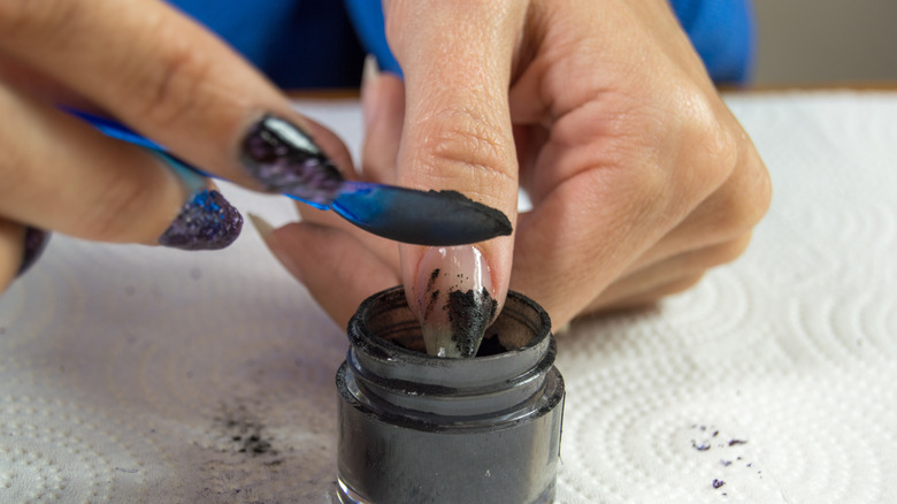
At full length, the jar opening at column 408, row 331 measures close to 33 millimetres.
